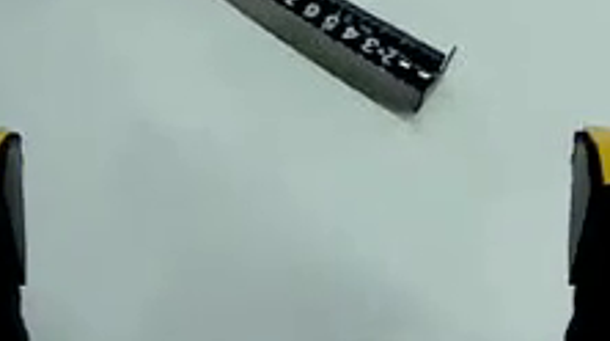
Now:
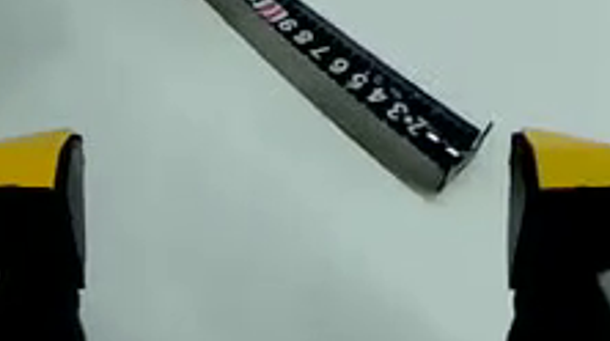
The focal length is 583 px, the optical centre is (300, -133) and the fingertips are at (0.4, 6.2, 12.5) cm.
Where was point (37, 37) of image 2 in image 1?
[19, 15]
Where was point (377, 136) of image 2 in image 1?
[354, 68]
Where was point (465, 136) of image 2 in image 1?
[433, 60]
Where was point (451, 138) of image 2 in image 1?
[420, 63]
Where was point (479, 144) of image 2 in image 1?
[446, 66]
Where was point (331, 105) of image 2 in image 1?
[307, 45]
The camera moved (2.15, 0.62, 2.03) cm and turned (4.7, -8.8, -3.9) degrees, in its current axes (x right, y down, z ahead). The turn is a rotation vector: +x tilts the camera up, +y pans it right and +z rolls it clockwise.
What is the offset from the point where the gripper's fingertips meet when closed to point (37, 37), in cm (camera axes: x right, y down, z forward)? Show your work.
In image 1: (19, 15)
Lens distortion: large, but it mostly cancels out here
Corrected for the turn = (19, 15) rotated by (-4.7, 8.8, 3.9) degrees = (107, 40)
Shift in x = 107 - 37 = 70 px
Pixels from centre = 107 - 300 = -193 px
Depth = (focal length × move right - pixels from centre × move ahead) / shift = (583 × 2.15 - (-193) × 2.03) / 70 = (1253.45 - (-391.79)) / 70 = 1645.24 / 70 = 23.5 cm
Right of the camera ≈ -11.9 cm
Down from the camera ≈ 7.6 cm
Offset = (right, down, depth) - fingertips = (-11.9, 7.6, 23.5) - (0.4, 6.2, 12.5) = (-12.3, 1.4, 11.0) cm
Would closing now pinch that exact spot? no
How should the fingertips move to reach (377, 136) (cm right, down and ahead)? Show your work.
In image 1: (354, 68)
Lens distortion: too large to triangulate
Depth by eye ≈ 19.5 cm
Right of the camera ≈ 2.8 cm
Down from the camera ≈ 9.8 cm
Offset = (right, down, depth) - fingertips = (2.8, 9.8, 19.5) - (0.4, 6.2, 12.5) = (2.4, 3.6, 7.0) cm
Would closing now pinch that exact spot? no
